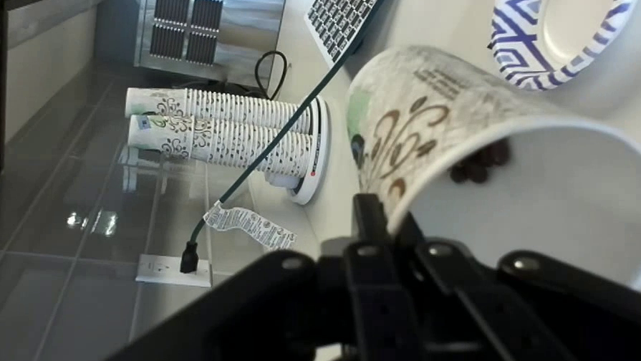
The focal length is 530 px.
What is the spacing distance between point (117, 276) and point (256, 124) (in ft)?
1.536

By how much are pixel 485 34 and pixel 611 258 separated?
0.434 meters

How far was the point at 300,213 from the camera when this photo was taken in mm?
1161

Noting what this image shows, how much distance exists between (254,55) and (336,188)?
3.951 ft

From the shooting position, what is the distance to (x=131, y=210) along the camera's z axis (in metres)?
1.016

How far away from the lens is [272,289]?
0.111m

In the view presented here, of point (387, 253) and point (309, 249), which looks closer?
point (387, 253)

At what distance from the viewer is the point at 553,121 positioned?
141 millimetres

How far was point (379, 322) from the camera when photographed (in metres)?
0.096

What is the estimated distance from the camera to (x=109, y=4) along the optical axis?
82.52 inches

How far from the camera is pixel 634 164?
0.539ft

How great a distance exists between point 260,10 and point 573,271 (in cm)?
195.9

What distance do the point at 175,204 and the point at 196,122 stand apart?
180mm

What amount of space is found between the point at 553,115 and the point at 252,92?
190.3cm

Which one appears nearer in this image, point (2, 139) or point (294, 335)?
point (294, 335)

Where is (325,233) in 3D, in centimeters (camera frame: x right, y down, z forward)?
(0.8, 10.2, 101.0)

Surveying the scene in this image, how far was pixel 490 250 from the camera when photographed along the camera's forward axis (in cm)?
21.7

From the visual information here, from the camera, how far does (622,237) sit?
17.9cm

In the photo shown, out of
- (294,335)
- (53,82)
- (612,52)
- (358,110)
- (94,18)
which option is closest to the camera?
(294,335)

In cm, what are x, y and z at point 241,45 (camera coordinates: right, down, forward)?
(-30.8, -52.6, 201.6)

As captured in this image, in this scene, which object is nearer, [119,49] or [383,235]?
[383,235]

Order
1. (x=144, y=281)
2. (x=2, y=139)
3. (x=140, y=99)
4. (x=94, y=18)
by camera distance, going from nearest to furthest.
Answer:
(x=144, y=281) < (x=2, y=139) < (x=140, y=99) < (x=94, y=18)

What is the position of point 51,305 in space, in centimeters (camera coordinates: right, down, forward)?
(-37.0, 17.2, 70.4)
